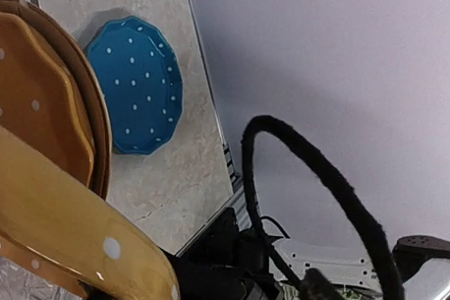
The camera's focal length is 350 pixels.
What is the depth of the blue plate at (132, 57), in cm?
50.5
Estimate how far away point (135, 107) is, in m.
0.492
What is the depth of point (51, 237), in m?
0.071
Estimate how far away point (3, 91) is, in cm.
22.2
